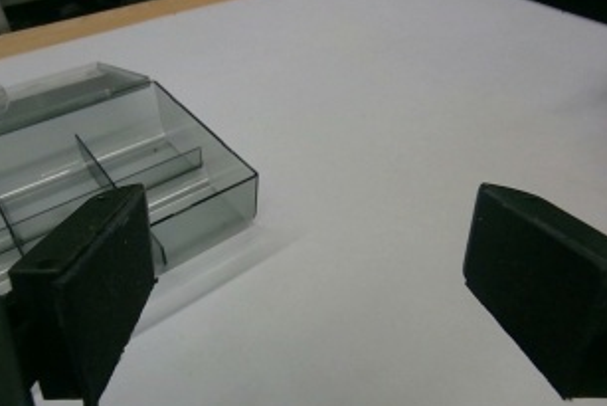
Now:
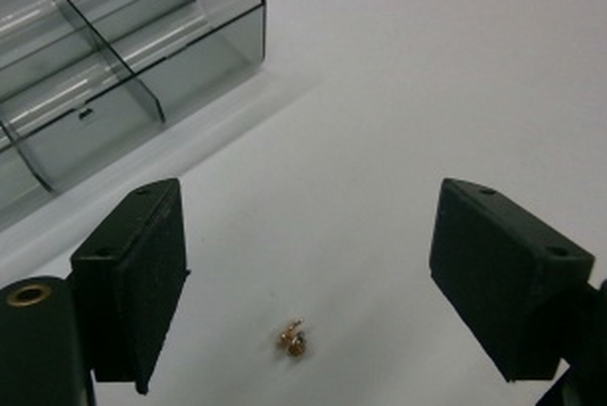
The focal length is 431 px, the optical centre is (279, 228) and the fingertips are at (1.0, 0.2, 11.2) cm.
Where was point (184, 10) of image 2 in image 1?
[191, 174]
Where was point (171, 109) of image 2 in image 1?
[172, 255]
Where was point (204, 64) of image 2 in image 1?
[206, 219]
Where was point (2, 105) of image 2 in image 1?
[28, 245]
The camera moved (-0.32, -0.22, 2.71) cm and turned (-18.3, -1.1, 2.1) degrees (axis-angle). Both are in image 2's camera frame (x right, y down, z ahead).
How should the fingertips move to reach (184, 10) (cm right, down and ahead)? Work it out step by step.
Same point in image 1: (191, 174)
Lens distortion: small, but the point shifts too little to triangulate reliably
Depth ≈ 23.4 cm
Right of the camera = (x - centre x) · depth / focal length = (184 - 279) · 23.4 / 431 = -5.2 cm
Down from the camera = (y - centre y) · depth / focal length = (10 - 228) · 23.4 / 431 = -11.8 cm
Offset = (right, down, depth) - fingertips = (-5.2, -11.8, 23.4) - (1.0, 0.2, 11.2) = (-6.2, -12.0, 12.2) cm
If I closed now, would that point be between the fingertips? no
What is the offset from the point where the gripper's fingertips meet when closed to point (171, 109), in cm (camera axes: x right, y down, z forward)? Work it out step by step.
Same point in image 1: (172, 255)
Lens distortion: small
With the camera's turn undone = (172, 255) rotated by (18.3, 1.1, -2.1) degrees = (176, 119)
Parallax in y = 119 - 109 = 10 px
Pixels from centre = 119 - 228 = -109 px
Depth = (focal length · move down - pixels from centre · move ahead) / parallax = (431 · (-0.22) - (-109) · 2.71) / 10 = (-94.82 - (-295.39)) / 10 = 200.57 / 10 = 20.1 cm
Right of the camera = (x - centre x) · depth / focal length = (171 - 279) · 20.1 / 431 = -5.0 cm
Down from the camera = (y - centre y) · depth / focal length = (109 - 228) · 20.1 / 431 = -5.5 cm
Offset = (right, down, depth) - fingertips = (-5.0, -5.5, 20.1) - (1.0, 0.2, 11.2) = (-6.0, -5.7, 8.9) cm
If I closed now, would that point be between the fingertips? no
